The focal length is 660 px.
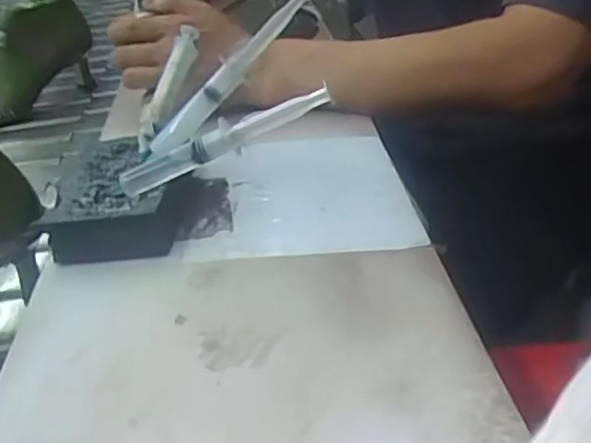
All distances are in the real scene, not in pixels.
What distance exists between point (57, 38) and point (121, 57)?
1.127ft

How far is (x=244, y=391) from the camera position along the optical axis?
31.6 cm

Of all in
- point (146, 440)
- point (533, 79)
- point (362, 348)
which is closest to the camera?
point (146, 440)

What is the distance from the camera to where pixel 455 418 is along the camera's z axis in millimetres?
291

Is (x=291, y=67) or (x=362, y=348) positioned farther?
(x=291, y=67)

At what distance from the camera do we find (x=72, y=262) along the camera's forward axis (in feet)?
1.391

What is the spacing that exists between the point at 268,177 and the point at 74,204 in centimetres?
14.7

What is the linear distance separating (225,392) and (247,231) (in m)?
0.139

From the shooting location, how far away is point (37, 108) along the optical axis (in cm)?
88.6

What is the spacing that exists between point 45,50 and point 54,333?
0.616 meters

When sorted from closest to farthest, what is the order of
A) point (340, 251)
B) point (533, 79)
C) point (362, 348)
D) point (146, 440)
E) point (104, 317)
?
point (146, 440) → point (362, 348) → point (104, 317) → point (340, 251) → point (533, 79)

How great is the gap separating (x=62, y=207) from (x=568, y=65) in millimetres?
422

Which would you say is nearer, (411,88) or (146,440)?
(146,440)

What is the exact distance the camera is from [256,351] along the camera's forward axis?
13.34 inches

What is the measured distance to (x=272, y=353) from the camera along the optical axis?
1.097 feet

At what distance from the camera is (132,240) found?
41.3 cm

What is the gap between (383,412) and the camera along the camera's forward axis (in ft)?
0.966

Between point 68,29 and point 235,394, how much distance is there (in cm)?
70.4

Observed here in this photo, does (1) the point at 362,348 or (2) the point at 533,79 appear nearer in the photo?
(1) the point at 362,348

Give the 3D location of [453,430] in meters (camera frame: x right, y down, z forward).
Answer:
(0.068, 0.090, 0.286)

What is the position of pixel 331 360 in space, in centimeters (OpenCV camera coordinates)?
(1.8, 6.8, 32.3)

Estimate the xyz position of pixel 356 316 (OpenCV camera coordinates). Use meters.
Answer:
(0.033, 0.051, 0.355)

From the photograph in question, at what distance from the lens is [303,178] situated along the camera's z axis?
0.495 metres
